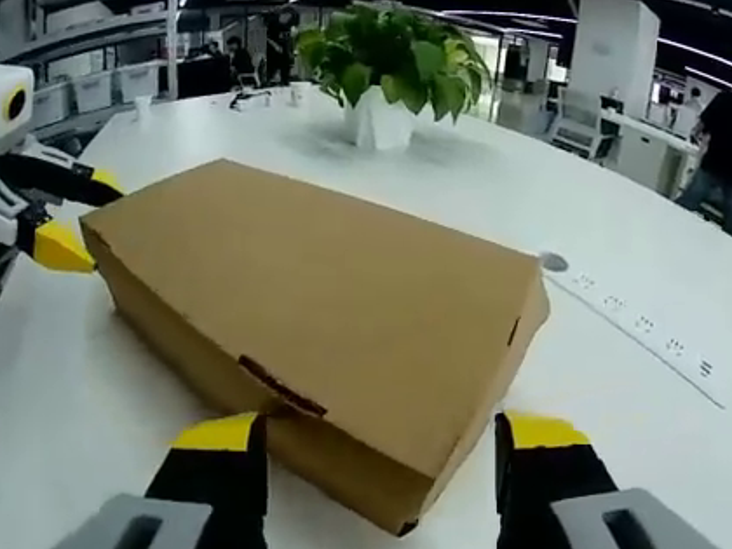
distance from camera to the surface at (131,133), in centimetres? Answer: ~87 centimetres.
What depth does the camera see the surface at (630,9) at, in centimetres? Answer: ~306 centimetres.
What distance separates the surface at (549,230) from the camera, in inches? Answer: ~17 inches.
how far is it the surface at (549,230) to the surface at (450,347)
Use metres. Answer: ~0.38 metres.
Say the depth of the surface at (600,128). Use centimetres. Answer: ~244 centimetres.
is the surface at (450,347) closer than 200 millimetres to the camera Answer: Yes.
